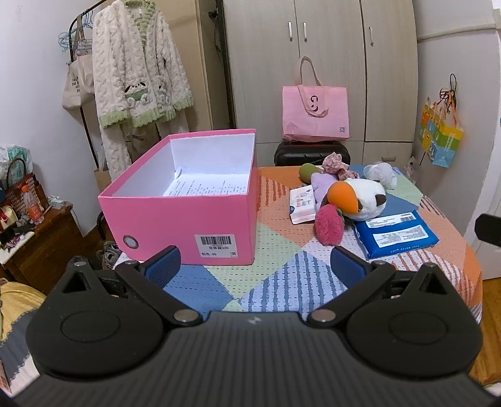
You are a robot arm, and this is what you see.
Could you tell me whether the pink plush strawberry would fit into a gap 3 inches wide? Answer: Yes
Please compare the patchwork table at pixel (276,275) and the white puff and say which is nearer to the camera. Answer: The patchwork table
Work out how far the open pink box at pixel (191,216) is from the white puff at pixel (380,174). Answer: 14.1 inches
